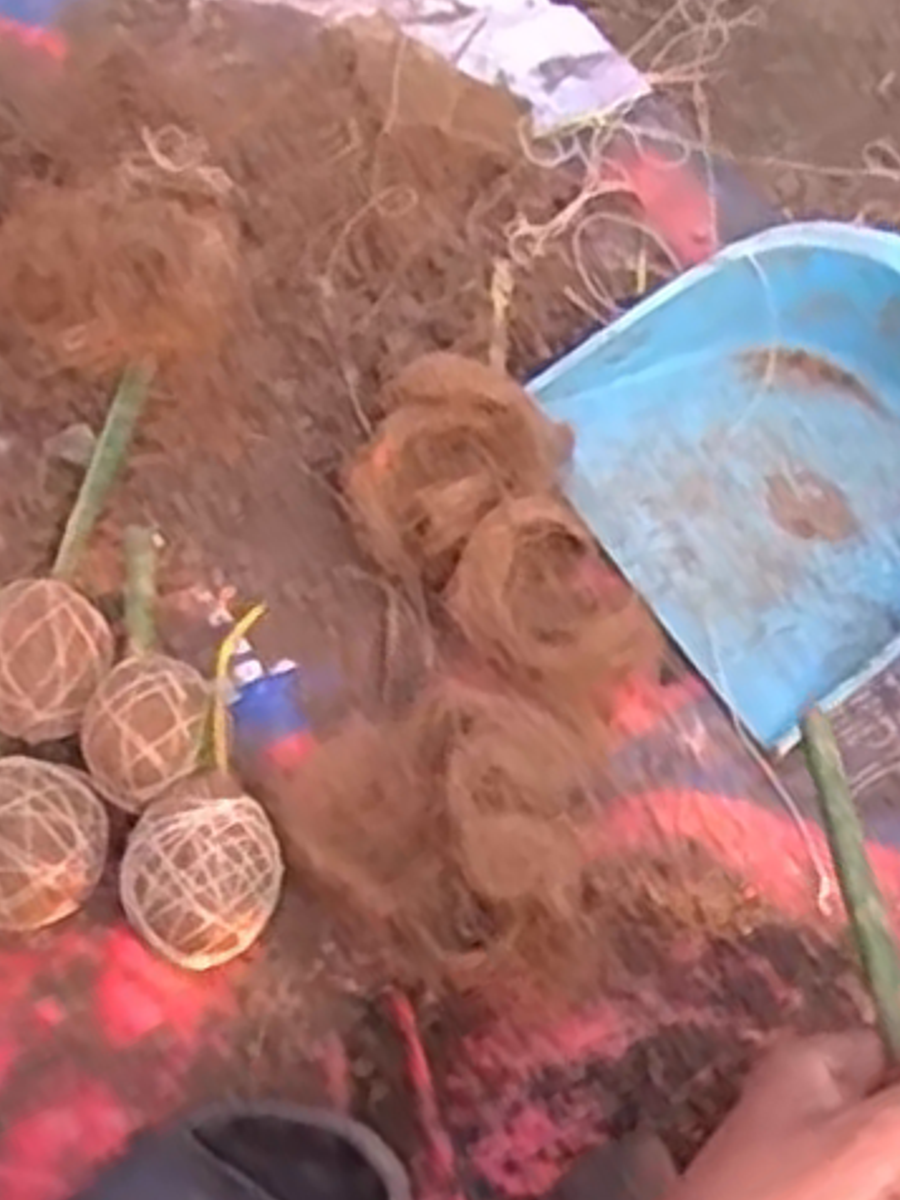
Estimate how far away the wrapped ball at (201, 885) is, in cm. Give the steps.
Edges: (202, 779), (202, 973)
Actual size ≈ 8.6 cm
Size in pixels = 973 - 779 = 194 px
Focal length ≈ 1560 px
Distance = focal length · actual size / size in pixels = 1560 · 8.6 / 194 = 69.2 cm
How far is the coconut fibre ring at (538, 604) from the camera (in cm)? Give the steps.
Edges: (474, 525), (616, 708)
Actual size ≈ 11.3 cm
Size in pixels = √((616 - 474)² + (708 - 525)²) = 232 px
Distance = focal length · actual size / size in pixels = 1560 · 11.3 / 232 = 76.0 cm
